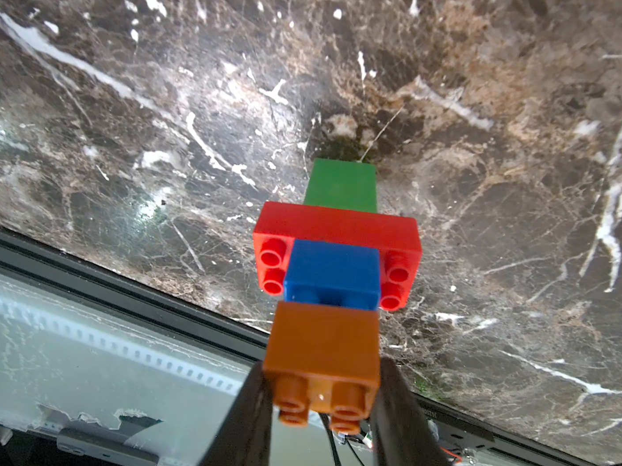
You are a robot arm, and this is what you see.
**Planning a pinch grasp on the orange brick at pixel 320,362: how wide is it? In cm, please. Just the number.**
3.2

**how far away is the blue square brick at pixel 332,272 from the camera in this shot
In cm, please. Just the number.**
10.2

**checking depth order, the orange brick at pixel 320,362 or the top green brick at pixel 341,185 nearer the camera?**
orange brick

